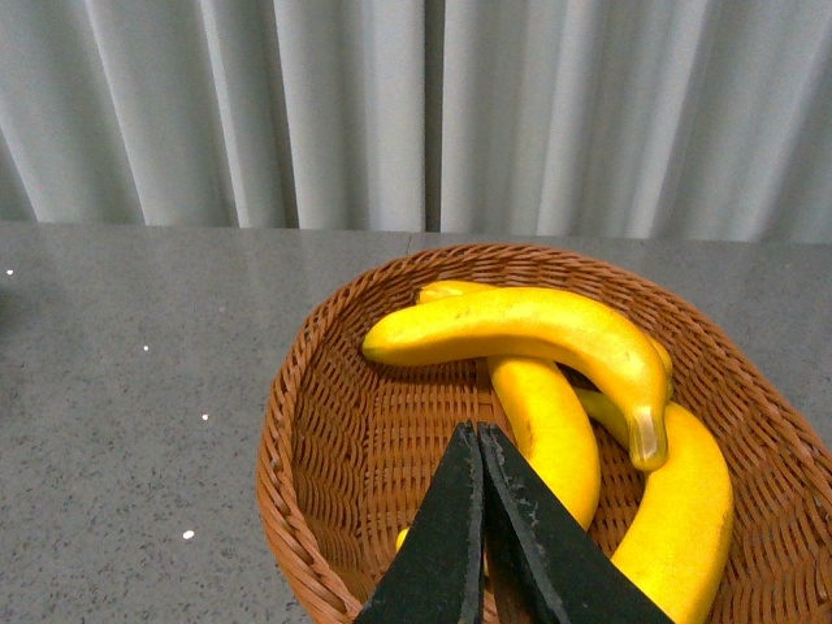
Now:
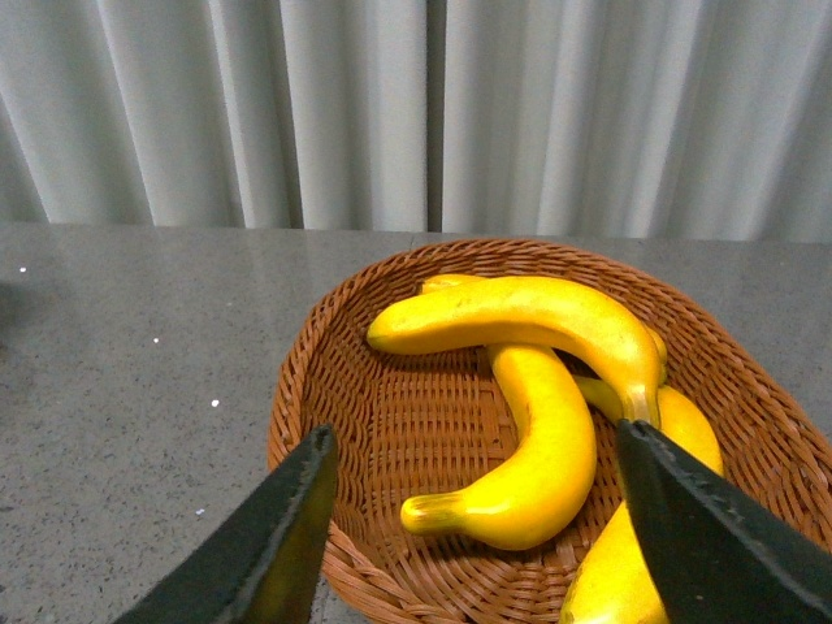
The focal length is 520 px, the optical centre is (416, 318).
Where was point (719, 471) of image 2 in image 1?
[729, 497]
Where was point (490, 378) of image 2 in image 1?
[490, 390]
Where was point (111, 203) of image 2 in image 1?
[102, 202]
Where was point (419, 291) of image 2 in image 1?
[416, 299]
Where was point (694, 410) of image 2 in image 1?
[701, 427]
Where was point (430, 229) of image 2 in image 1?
[429, 229]
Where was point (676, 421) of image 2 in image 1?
[683, 443]
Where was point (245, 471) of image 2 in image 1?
[235, 490]
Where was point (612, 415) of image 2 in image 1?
[616, 431]
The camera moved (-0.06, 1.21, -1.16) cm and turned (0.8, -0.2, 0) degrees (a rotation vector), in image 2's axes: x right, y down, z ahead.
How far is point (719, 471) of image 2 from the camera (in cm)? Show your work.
Match in image 1: (729, 497)
Lens distortion: small
Corrected for the turn = (729, 497) rotated by (-0.8, 0.2, 0) degrees = (733, 506)
Shift in y = 506 - 471 = 35 px
Pixels from centre = 506 - 318 = 188 px
Depth = (focal length * move down - pixels from centre * move ahead) / shift = (520 * 1.21 - 188 * (-1.16)) / 35 = (629.2 - (-218.08)) / 35 = 847.28 / 35 = 24.2 cm
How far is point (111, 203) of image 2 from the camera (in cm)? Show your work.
Match in image 1: (102, 202)
Lens distortion: small
Corrected for the turn = (102, 202) rotated by (-0.8, 0.2, 0) degrees = (105, 210)
Shift in y = 210 - 203 = 7 px, too small to triangulate
Estimated depth ≈ 69.5 cm
